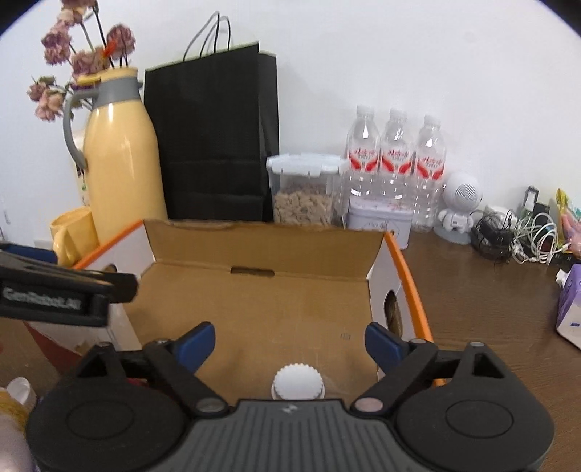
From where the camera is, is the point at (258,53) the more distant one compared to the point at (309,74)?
no

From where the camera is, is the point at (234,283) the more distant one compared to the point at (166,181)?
no

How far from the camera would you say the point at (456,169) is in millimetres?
453 millimeters

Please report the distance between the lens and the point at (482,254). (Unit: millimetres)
414 millimeters

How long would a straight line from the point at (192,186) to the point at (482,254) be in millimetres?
560 millimeters

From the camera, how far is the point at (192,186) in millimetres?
468 millimeters

